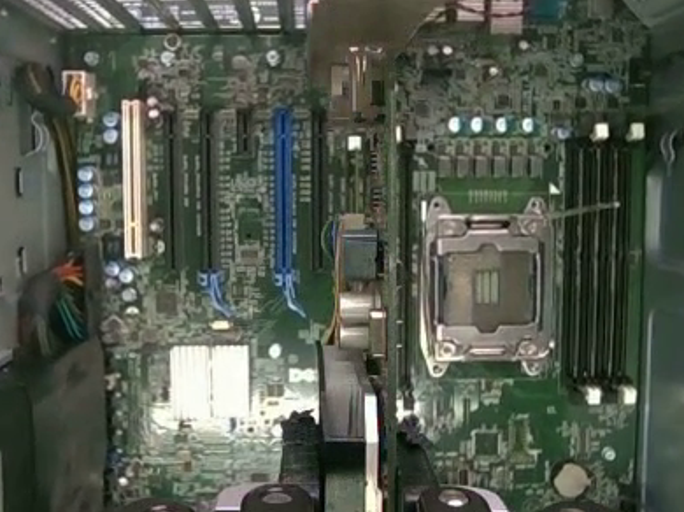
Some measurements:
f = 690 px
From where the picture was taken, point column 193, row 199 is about 0.384 meters away.
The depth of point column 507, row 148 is 0.391 meters.
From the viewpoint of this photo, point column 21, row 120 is 0.323 meters away.
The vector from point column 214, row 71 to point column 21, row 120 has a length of 0.107 meters.
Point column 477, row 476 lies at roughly 0.411 meters from the camera.
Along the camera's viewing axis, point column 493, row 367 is 0.404 meters out.
